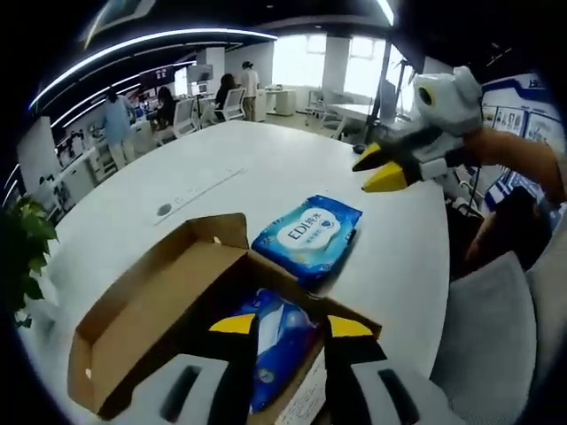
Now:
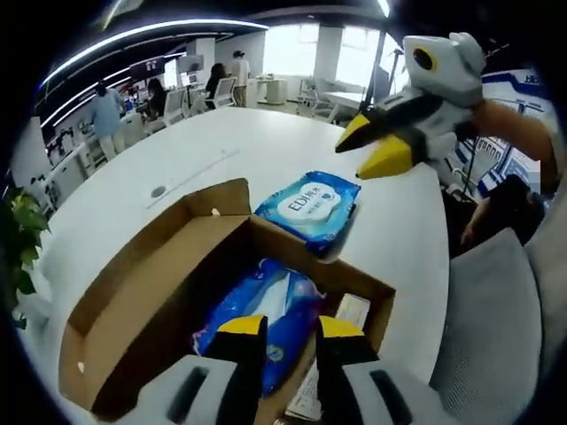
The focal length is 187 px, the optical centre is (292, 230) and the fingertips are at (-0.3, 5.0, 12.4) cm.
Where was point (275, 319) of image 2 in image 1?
[267, 347]
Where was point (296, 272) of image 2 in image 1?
[290, 303]
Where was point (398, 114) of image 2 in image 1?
[404, 143]
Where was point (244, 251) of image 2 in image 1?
[243, 279]
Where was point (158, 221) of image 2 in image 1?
[163, 244]
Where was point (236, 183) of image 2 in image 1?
[234, 217]
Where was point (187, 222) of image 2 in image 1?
[191, 245]
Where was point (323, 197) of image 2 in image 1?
[323, 225]
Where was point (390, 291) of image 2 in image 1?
[375, 329]
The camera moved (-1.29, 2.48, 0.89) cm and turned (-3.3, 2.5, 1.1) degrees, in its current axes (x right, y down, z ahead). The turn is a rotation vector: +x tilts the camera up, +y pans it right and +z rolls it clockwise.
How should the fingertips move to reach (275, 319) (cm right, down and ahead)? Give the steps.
Match in image 1: (267, 347)
Lens distortion: too large to triangulate
Estimated depth ≈ 14.2 cm
Right of the camera ≈ -1.4 cm
Down from the camera ≈ 7.3 cm
From the fingertips = (right, down, depth) - fingertips = (-1.4, 7.3, 14.2) - (-0.3, 5.0, 12.4) = (-1.1, 2.3, 1.8) cm
Between the fingers? no
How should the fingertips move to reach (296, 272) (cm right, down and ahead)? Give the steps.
Match in image 1: (290, 303)
Lens distortion: too large to triangulate
Estimated depth ≈ 18.3 cm
Right of the camera = (x - centre x) × depth / focal length = (296 - 292) × 18.3 / 187 = 0.4 cm
Down from the camera = (y - centre y) × depth / focal length = (272 - 230) × 18.3 / 187 = 4.1 cm
From the fingertips = (right, down, depth) - fingertips = (0.4, 4.1, 18.3) - (-0.3, 5.0, 12.4) = (0.7, -0.9, 5.9) cm
Between the fingers? no
